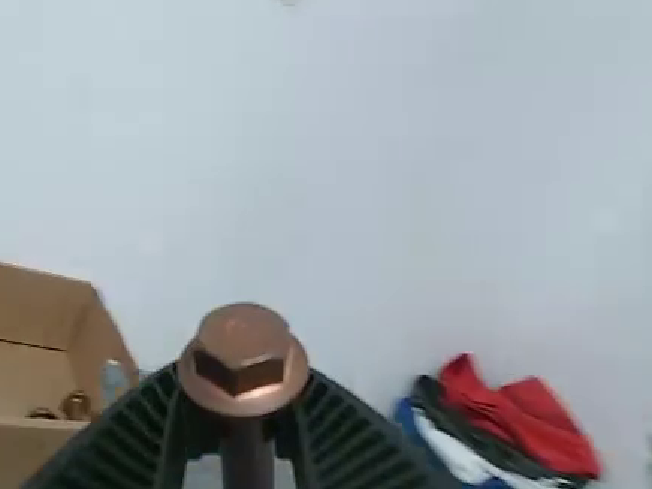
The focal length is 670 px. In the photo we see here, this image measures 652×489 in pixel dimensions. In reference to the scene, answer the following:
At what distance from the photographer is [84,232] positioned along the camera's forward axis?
1.757 ft

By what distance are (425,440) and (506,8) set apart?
43.8cm

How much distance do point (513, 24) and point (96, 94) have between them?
38.9 centimetres

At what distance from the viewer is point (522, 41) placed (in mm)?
662

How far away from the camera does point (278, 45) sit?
54.9 centimetres

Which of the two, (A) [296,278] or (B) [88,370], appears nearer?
(B) [88,370]

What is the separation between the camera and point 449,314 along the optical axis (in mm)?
773

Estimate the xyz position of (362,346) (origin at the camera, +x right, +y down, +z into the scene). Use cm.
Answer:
(3.9, 11.0, 73.1)

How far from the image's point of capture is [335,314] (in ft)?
2.278

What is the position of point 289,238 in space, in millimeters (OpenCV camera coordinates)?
(-34, -6, 629)

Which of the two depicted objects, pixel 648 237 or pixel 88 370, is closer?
pixel 88 370

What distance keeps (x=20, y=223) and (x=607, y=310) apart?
0.630 meters

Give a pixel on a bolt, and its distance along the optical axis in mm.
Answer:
(244, 359), 111 mm

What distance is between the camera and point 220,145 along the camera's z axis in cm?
56.0

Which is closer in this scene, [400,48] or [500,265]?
[400,48]

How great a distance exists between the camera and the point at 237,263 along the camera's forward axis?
0.614m

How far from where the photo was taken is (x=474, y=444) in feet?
2.316

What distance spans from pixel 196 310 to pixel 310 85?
0.225m
